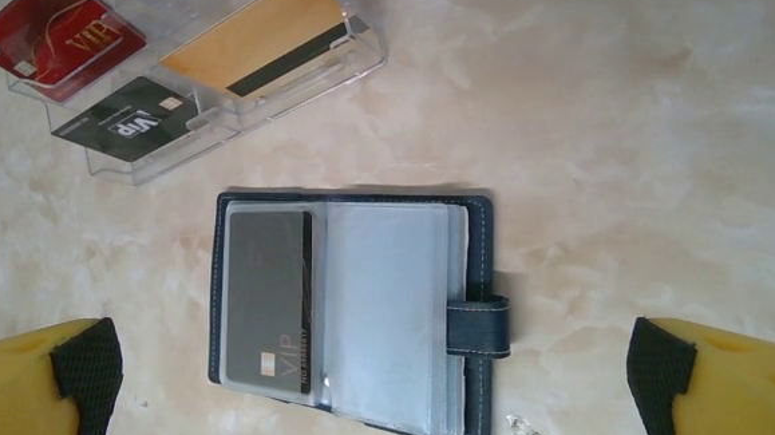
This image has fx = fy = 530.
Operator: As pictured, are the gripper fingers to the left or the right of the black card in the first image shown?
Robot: right
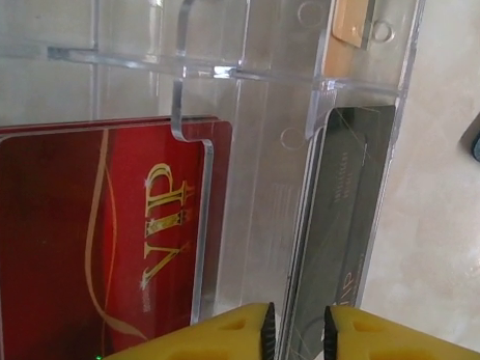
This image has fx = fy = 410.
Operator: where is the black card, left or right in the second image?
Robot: right
